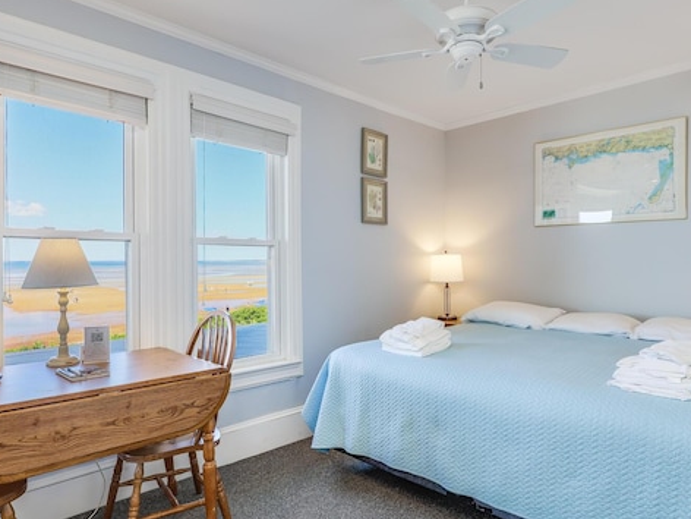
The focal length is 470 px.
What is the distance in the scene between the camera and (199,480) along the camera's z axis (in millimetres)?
2242

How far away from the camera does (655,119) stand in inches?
119

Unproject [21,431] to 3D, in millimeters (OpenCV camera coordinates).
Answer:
(-981, 522, 1422)

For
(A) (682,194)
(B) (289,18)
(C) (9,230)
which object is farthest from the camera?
(A) (682,194)

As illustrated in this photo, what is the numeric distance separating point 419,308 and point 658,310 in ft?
5.55

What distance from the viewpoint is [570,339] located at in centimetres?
274

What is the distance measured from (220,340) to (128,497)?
0.93 metres

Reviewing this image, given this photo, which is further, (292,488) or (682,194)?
(682,194)

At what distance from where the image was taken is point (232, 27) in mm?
2474

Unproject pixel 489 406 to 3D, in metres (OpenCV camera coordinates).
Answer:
(0.57, 0.59, 1.84)

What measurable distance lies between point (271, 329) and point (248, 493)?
1013 millimetres

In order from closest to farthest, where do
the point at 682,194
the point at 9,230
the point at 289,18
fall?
1. the point at 9,230
2. the point at 289,18
3. the point at 682,194

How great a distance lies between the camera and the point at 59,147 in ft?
7.26

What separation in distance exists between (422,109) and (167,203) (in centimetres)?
220

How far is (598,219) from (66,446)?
3360 millimetres

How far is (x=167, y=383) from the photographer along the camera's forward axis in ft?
5.64

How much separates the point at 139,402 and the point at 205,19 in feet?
6.13

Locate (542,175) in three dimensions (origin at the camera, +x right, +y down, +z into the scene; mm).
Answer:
(1511, -642, 3576)

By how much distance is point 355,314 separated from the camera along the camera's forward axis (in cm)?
340

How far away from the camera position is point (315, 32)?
2.52 m

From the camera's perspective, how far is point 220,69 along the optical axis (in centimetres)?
268

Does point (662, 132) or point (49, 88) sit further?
point (662, 132)

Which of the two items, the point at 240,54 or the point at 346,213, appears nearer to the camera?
the point at 240,54
